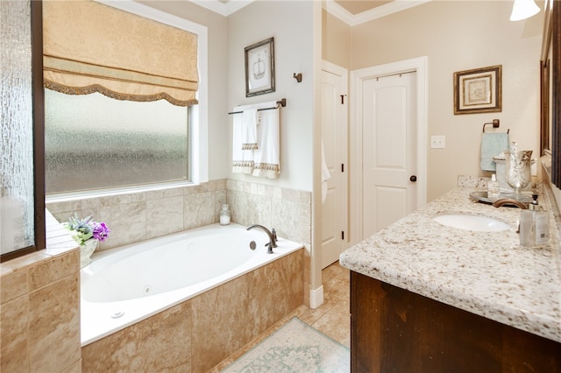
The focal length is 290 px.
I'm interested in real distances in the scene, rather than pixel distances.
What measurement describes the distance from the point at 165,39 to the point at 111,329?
2.21m

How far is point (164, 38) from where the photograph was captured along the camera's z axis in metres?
2.43

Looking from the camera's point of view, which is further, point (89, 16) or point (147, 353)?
point (89, 16)

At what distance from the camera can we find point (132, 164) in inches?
95.9

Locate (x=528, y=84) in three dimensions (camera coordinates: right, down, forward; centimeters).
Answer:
(191, -79, 223)

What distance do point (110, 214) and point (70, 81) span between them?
3.19ft

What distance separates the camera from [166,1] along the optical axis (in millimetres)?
2432

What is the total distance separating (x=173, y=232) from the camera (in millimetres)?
2584

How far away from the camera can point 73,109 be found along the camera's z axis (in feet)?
6.88

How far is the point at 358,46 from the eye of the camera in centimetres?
319

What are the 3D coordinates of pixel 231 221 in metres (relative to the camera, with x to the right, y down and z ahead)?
(-0.50, 0.36, 2.96)

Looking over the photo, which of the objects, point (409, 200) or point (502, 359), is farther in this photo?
point (409, 200)

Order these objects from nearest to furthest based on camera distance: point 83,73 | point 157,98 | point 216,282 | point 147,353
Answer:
point 147,353 → point 216,282 → point 83,73 → point 157,98

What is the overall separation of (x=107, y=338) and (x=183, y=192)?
152 centimetres

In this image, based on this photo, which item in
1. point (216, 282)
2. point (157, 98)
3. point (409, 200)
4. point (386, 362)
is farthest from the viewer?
point (409, 200)

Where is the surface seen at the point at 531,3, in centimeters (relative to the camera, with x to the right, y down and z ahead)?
(157, -114, 181)

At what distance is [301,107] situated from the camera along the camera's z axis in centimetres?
230

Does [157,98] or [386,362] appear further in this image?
[157,98]

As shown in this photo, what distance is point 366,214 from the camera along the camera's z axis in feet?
10.9

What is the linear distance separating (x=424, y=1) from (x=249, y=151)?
2152 mm

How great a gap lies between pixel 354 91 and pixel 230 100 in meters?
1.39

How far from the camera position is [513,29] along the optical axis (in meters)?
2.27

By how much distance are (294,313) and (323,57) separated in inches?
94.0
